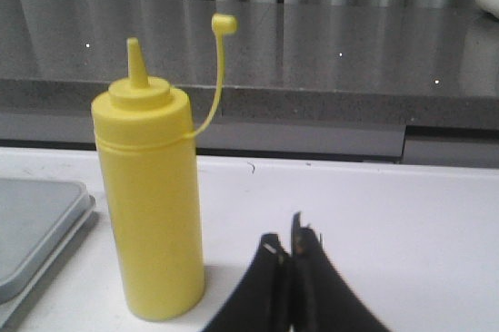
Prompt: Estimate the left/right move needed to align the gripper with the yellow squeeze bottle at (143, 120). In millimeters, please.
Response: 87 mm left

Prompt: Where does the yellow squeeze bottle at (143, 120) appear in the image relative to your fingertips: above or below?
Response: above

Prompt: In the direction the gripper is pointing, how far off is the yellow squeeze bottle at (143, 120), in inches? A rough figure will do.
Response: approx. 6 in

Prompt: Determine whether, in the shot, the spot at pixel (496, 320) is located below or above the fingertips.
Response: below

